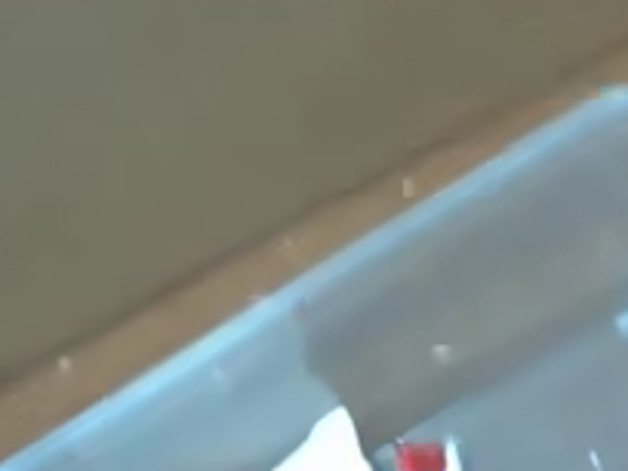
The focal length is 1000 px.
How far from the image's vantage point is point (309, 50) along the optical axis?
0.544 m

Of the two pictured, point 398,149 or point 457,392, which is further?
point 398,149

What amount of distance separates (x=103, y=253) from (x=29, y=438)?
11.4 cm

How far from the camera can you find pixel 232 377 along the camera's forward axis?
0.401 meters

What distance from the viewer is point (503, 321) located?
16.77 inches

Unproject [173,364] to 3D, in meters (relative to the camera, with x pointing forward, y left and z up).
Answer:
(0.400, 0.056, -0.052)

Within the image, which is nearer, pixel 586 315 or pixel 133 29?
pixel 586 315

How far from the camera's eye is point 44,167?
54.1 centimetres

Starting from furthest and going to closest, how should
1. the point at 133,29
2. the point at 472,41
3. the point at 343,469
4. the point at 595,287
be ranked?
the point at 472,41
the point at 133,29
the point at 595,287
the point at 343,469

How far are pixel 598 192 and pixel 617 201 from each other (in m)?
0.011

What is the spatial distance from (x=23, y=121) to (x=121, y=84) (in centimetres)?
5.5

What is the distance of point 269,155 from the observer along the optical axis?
573 millimetres

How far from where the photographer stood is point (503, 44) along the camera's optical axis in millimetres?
574

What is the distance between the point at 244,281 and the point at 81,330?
10.8 cm

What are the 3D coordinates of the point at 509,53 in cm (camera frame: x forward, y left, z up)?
(57.7, -11.2, 10.4)

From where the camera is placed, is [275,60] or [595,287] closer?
[595,287]

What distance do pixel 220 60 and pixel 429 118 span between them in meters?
0.131

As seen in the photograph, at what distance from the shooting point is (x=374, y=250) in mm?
397

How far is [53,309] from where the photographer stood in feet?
1.945

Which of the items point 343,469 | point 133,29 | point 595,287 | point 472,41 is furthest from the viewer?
point 472,41

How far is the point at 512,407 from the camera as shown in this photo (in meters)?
0.437

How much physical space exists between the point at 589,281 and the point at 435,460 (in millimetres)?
108

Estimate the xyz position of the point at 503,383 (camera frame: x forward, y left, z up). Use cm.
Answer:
(44.4, -8.4, -6.6)
